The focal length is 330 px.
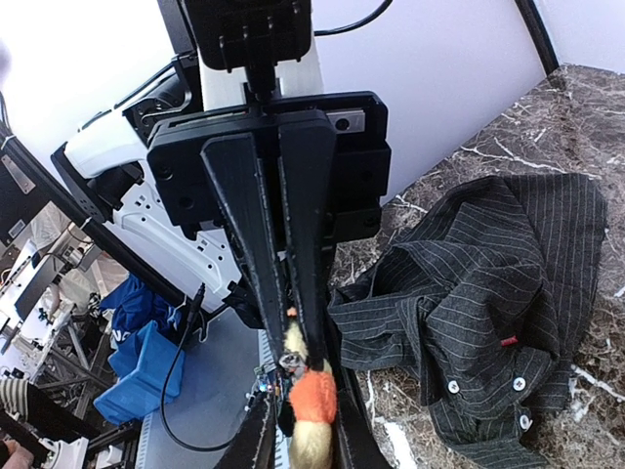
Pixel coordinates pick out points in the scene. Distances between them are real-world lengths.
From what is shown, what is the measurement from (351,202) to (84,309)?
3.592m

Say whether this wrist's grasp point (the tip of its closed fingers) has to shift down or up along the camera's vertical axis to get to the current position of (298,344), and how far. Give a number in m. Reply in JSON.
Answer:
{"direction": "up", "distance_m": 0.024}

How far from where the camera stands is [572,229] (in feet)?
0.995

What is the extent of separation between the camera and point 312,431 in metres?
0.071

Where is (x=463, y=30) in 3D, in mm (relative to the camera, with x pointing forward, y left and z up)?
(514, -309, 395)

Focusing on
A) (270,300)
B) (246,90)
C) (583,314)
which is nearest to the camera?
(270,300)

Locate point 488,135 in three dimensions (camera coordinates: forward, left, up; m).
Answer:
(0.546, -0.349, 0.188)

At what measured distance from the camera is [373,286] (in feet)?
1.270

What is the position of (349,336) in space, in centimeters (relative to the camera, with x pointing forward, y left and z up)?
(37.9, -5.3, -11.9)

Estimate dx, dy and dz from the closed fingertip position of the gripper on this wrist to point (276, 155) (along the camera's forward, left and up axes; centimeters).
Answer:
(2.4, 1.0, 8.0)

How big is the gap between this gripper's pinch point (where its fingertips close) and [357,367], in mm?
298

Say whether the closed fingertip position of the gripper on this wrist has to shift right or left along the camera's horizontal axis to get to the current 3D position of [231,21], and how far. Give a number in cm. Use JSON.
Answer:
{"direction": "left", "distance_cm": 2.1}

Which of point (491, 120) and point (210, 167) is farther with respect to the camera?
point (491, 120)

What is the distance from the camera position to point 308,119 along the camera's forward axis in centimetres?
11.6

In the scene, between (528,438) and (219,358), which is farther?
(219,358)

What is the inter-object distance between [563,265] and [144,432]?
2.660 ft

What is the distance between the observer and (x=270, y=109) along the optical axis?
0.128 metres

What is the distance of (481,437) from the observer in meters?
0.233

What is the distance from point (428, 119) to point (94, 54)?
62.9 cm

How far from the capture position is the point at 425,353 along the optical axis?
27.3 centimetres

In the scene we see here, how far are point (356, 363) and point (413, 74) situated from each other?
49.4cm

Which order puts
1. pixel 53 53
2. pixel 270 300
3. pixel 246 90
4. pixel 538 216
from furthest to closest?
pixel 53 53
pixel 538 216
pixel 246 90
pixel 270 300

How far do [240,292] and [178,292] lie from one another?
0.363m

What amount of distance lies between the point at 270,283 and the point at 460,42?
65.4cm

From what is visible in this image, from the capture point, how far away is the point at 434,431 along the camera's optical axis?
0.284 metres

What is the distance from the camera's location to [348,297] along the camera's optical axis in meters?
0.445

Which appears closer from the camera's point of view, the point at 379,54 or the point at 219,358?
the point at 379,54
